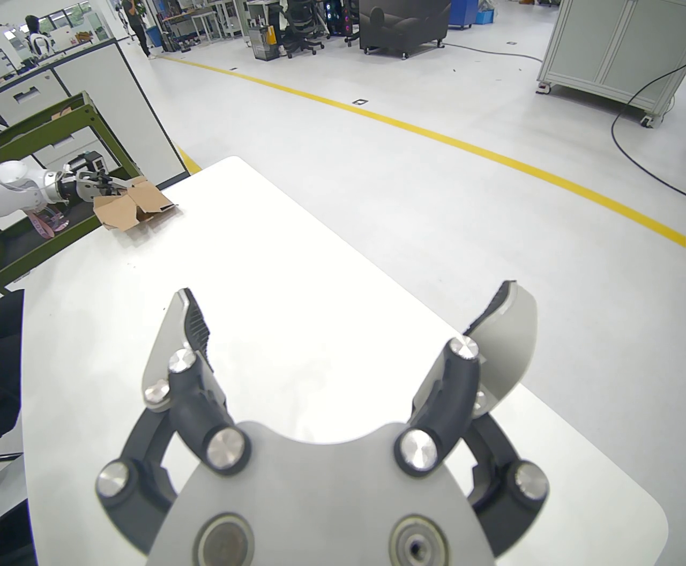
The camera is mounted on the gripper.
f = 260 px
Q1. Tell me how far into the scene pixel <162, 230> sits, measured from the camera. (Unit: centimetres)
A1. 54.7

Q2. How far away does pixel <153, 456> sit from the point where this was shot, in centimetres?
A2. 6.6

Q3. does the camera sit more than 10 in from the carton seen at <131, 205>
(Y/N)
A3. Y

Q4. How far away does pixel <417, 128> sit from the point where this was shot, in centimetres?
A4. 198.2

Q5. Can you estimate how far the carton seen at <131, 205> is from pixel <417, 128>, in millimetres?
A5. 2023

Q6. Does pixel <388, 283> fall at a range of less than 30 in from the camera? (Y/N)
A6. Y

